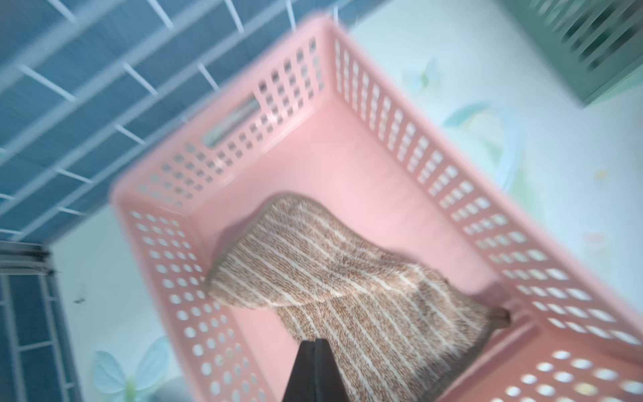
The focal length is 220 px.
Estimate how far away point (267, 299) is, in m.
0.222
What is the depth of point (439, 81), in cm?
24.0
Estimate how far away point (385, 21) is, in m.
0.267
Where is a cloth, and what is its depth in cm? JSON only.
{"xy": [407, 332], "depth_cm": 19.6}
